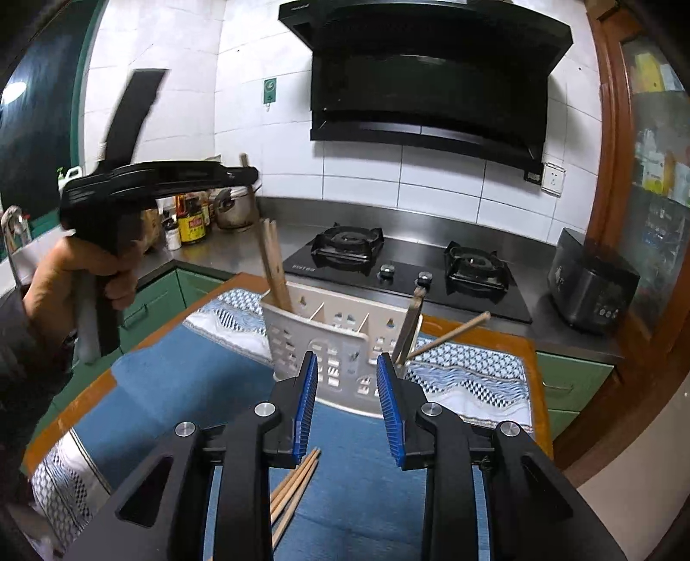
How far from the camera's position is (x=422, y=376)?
404mm

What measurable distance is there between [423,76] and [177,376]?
1.081 m

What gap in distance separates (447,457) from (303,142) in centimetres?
119.9

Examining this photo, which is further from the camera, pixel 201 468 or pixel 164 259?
pixel 164 259

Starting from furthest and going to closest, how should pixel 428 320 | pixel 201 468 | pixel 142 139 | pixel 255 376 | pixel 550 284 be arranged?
pixel 142 139, pixel 550 284, pixel 428 320, pixel 255 376, pixel 201 468

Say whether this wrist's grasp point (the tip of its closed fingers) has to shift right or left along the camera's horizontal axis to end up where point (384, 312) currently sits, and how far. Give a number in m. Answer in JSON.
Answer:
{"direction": "right", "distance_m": 0.049}

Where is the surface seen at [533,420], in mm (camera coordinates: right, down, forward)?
(301, 200, 306)

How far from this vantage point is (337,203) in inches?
42.34

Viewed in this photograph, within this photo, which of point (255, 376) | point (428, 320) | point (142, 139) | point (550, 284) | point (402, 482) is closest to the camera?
point (402, 482)

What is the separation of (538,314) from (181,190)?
82.3cm

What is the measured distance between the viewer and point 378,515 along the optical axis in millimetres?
212

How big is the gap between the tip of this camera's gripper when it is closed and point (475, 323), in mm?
132

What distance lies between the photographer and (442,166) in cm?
88.0

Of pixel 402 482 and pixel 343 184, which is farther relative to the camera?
pixel 343 184

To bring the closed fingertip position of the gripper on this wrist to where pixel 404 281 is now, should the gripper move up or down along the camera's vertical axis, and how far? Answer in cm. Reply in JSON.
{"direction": "up", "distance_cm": 7.3}

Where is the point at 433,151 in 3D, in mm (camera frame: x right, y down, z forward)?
(339, -541, 863)

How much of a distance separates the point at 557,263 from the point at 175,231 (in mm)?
1381

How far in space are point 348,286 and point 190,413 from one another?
495 mm

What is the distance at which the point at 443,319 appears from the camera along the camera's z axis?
563 mm

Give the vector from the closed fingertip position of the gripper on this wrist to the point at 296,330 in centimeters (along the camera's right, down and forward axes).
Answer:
(-5.6, 0.6, 17.6)

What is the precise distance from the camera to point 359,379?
310 mm

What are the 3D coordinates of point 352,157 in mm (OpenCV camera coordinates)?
(38, -556, 981)

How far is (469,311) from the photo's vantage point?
61.9 centimetres

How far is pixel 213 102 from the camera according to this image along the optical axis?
1003mm

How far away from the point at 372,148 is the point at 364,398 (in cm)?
94.3

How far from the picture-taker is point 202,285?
0.846m

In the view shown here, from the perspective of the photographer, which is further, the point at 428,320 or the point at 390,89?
the point at 390,89
